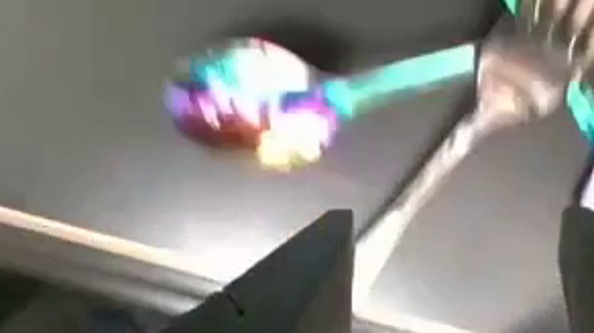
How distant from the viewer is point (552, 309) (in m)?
0.216

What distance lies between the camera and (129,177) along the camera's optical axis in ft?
0.732

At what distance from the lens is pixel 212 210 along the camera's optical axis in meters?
0.223

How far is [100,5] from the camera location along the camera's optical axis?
193 mm

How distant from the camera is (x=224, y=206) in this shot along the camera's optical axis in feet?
0.726

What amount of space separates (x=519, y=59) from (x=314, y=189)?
0.076 meters

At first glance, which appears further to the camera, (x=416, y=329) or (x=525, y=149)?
(x=416, y=329)

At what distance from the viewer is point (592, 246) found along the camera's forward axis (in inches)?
3.40

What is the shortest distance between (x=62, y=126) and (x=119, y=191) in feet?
0.089

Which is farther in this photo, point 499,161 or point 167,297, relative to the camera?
point 167,297

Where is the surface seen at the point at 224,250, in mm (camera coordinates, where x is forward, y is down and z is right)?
(231, 28, -23)

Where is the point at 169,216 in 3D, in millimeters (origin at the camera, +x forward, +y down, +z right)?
(228, 16, -41)

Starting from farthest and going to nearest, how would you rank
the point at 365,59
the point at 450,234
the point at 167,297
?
the point at 167,297
the point at 450,234
the point at 365,59

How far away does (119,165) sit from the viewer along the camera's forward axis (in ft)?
0.727

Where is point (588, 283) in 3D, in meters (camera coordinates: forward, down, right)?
(0.088, 0.016, 0.040)

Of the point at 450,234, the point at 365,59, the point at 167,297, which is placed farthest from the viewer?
the point at 167,297

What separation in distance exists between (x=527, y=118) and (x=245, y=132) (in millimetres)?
84

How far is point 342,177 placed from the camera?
206 millimetres

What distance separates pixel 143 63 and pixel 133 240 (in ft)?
0.222

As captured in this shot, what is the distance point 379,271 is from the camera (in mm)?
222

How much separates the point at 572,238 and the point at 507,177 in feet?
0.333

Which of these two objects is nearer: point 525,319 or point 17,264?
point 525,319

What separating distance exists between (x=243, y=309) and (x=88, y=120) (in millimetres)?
156
